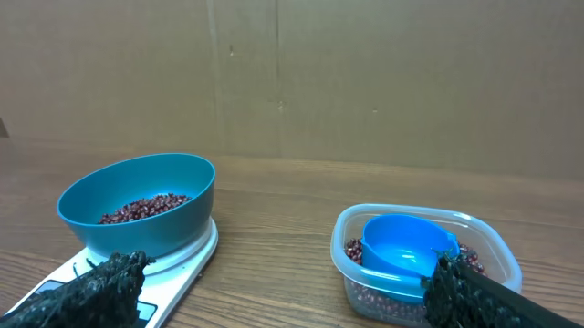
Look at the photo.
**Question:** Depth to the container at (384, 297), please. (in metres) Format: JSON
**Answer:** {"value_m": 0.255}

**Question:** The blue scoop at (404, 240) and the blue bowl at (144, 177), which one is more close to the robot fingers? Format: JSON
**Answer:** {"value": "blue scoop"}

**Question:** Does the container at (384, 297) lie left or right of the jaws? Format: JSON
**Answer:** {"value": "right"}

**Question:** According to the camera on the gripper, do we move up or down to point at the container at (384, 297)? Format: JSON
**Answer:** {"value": "down"}

